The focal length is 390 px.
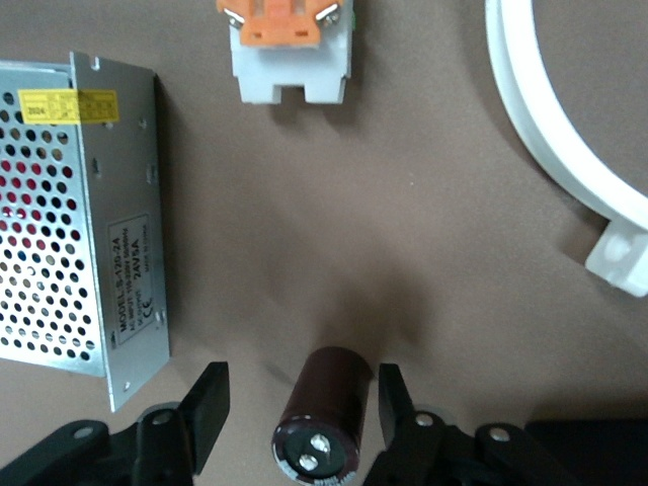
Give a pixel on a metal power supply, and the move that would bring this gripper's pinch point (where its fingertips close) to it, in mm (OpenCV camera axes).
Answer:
[82,213], offset (-70, -73, -37)

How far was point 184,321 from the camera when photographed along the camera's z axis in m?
0.18

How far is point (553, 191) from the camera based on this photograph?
0.13 m

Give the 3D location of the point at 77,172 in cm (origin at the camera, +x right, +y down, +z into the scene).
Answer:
(-7.9, -2.4, 12.3)

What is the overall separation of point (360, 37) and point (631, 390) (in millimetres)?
163

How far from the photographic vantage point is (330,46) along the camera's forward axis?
0.369 feet

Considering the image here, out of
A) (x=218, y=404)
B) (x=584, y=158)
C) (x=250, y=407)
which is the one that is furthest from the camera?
(x=250, y=407)

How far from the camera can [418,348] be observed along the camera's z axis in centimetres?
16.0

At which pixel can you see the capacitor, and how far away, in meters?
(323, 426), 0.124 meters

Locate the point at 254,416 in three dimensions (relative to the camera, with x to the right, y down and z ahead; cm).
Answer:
(-3.5, 8.1, 18.6)

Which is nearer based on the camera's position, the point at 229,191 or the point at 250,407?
the point at 229,191

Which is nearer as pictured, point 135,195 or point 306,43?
point 306,43

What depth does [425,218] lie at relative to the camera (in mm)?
144

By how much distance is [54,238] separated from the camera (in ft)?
0.43

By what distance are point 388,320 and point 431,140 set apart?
7.2cm

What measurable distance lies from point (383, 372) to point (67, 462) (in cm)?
10.1

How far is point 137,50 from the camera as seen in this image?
148 mm

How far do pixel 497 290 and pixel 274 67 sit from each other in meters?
0.11

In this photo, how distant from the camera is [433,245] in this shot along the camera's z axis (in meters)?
0.15
